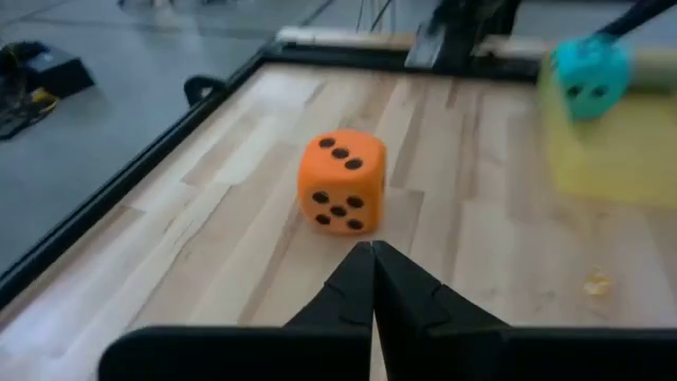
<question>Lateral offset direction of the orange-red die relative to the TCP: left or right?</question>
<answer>Left.</answer>
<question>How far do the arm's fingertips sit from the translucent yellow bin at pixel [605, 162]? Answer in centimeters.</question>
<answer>34 centimetres.</answer>
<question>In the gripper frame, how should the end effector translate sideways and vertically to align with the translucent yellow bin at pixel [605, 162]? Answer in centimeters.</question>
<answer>Right: 25 centimetres / down: 3 centimetres.</answer>
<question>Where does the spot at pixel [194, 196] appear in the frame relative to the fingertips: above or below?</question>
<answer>Above.</answer>
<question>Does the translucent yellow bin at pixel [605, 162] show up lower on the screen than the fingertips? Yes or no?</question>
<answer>No.</answer>
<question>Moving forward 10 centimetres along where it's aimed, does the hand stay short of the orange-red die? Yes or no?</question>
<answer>Yes.</answer>
